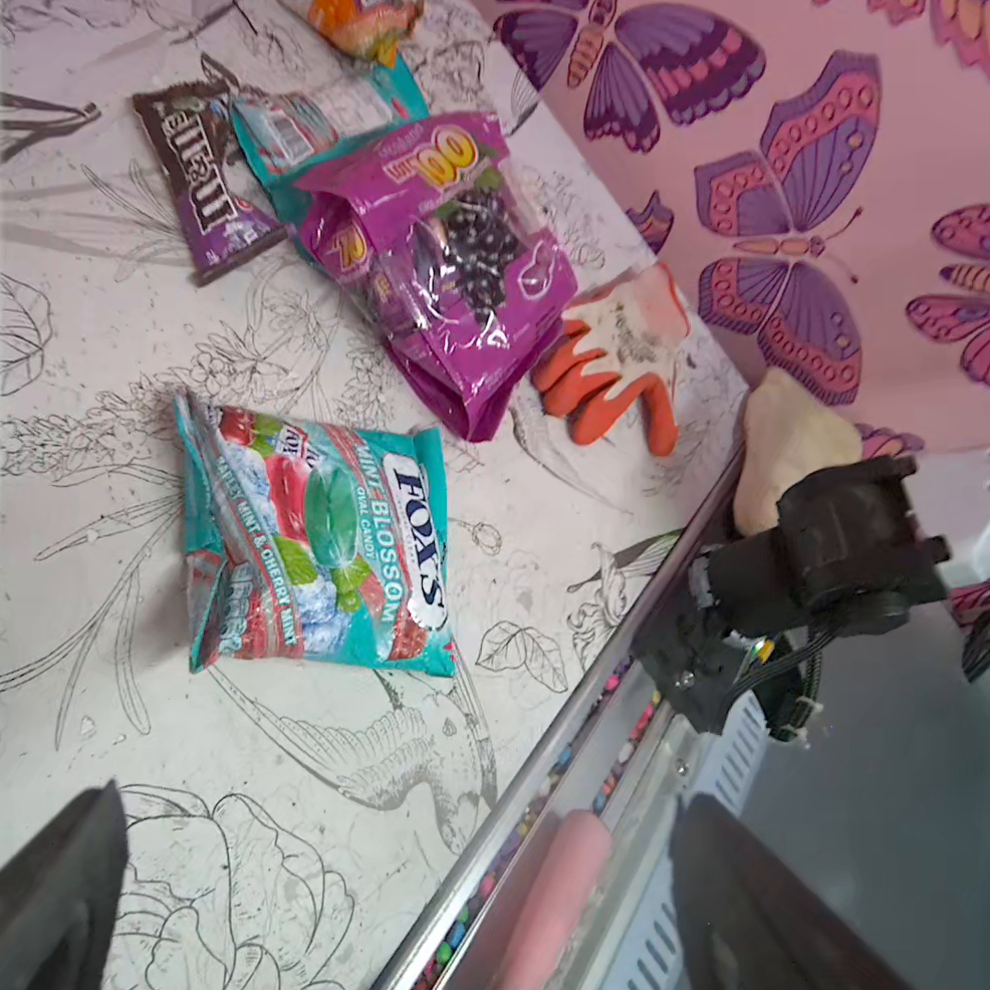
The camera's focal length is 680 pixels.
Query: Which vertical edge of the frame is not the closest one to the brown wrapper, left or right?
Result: right
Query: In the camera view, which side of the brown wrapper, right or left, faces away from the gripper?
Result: left
